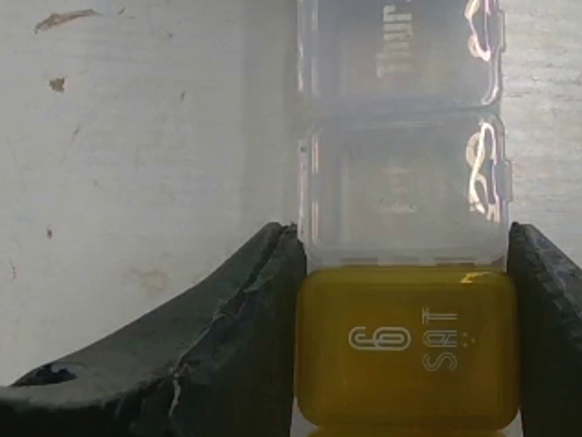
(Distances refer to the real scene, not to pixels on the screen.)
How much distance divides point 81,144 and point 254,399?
0.10 meters

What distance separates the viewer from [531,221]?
5.83 inches

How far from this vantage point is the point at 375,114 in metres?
0.14

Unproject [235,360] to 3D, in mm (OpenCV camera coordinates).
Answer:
(-6, 17, 92)

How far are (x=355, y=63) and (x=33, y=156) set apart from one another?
85 mm

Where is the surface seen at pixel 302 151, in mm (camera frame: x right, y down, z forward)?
(3, -14, 148)

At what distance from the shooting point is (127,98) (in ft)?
0.57

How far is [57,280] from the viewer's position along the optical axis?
17.7 cm

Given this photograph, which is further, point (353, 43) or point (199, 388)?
point (353, 43)

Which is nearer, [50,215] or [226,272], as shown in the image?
[226,272]

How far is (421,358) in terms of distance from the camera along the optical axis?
0.13 meters

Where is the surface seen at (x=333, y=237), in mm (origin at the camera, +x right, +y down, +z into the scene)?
(9, 4, 143)

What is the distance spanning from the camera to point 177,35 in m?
0.17

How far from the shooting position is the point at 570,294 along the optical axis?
3.89 inches

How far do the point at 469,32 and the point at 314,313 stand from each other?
0.199 ft

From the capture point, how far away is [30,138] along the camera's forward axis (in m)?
0.18

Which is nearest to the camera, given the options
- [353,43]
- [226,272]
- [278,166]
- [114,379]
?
[114,379]

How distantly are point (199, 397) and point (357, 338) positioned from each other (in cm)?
5.7

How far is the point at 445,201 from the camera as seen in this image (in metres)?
0.14

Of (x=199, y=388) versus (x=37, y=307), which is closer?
(x=199, y=388)

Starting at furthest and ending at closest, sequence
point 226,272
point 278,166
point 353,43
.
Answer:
point 278,166
point 353,43
point 226,272

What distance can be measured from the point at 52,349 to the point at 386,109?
9.6cm
